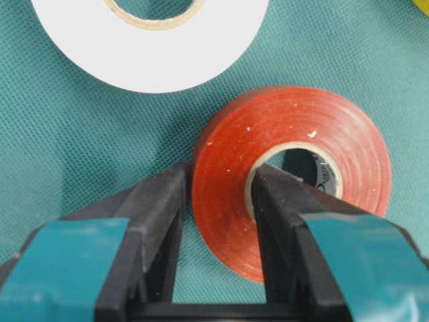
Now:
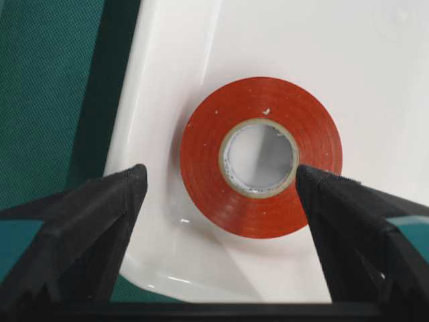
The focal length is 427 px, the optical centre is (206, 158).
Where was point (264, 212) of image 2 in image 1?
out of view
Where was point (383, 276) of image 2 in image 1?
on the gripper
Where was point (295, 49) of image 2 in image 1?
out of view
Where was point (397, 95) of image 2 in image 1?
out of view
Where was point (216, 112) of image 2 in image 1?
moved
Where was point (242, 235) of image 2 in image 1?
out of view
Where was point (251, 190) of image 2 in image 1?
out of view
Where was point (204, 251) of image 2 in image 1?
out of view
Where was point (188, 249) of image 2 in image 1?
out of view
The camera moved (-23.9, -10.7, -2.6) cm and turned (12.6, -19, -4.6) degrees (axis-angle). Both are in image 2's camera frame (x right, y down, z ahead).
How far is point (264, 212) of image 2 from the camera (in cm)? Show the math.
Same point in image 1: out of view, so can't triangulate
Depth by eye: about 19.3 cm
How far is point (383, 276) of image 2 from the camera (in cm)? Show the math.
Same point in image 1: it moves with the camera, so can't triangulate
Depth by eye: about 9.1 cm
